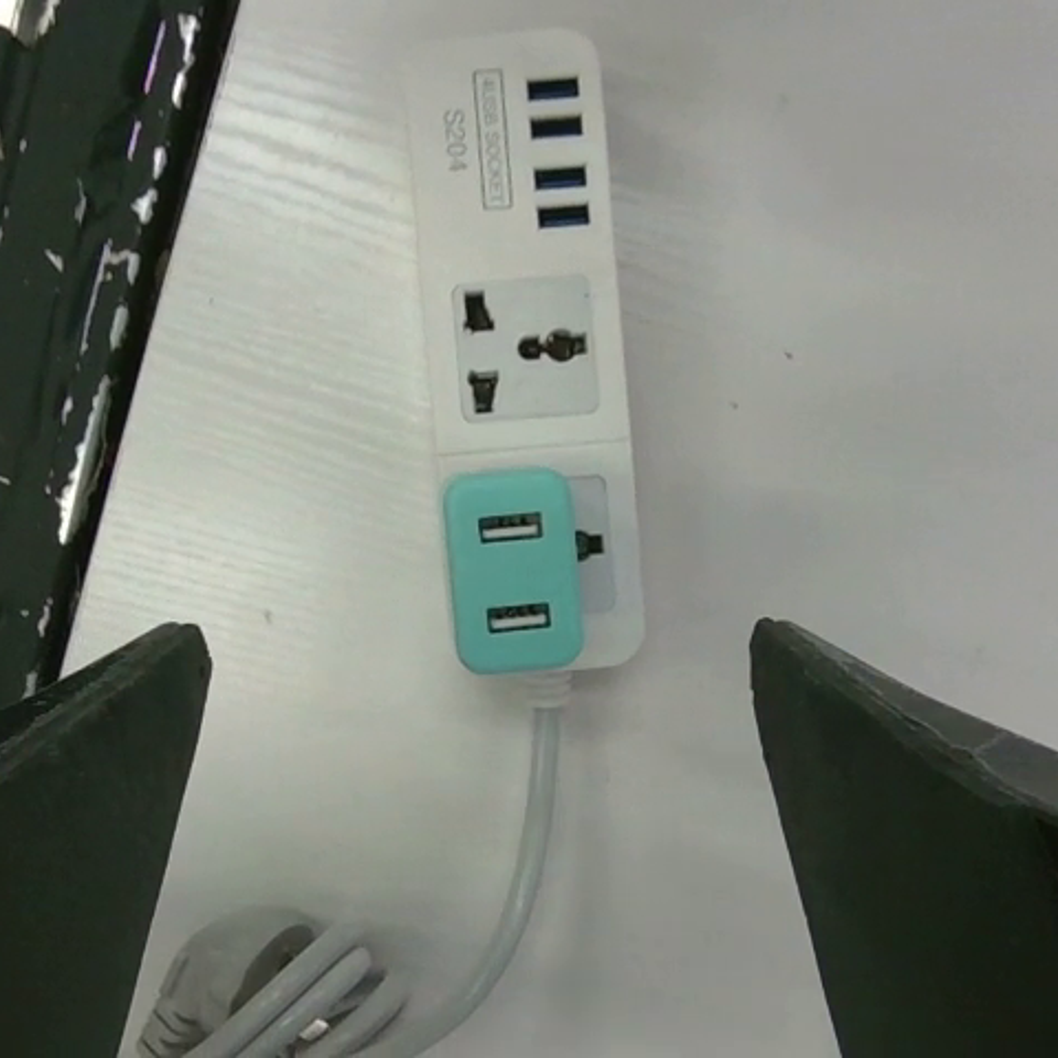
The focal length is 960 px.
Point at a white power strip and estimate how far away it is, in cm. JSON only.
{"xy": [523, 320], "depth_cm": 23.3}
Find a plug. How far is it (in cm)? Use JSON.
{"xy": [510, 523], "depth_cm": 18.9}
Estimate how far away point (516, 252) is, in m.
0.232
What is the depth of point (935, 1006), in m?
0.089
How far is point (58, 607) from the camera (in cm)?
26.5
